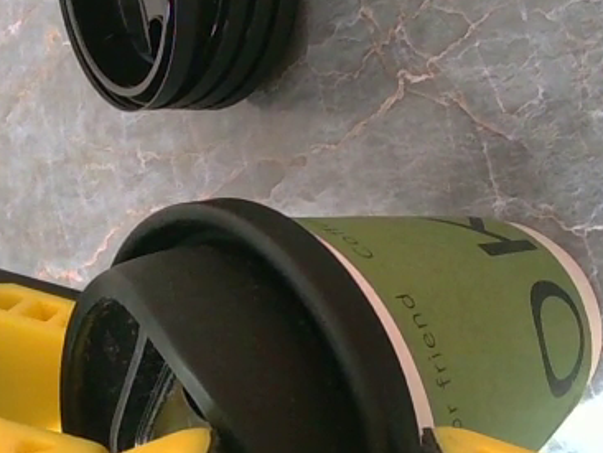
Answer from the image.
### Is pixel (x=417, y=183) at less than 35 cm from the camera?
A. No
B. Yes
B

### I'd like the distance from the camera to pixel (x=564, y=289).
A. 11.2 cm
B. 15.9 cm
B

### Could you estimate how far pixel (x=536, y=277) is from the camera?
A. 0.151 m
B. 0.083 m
A

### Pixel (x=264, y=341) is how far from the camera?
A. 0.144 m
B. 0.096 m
B

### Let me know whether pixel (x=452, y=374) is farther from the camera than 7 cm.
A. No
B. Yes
B

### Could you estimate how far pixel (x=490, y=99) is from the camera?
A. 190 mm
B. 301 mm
A

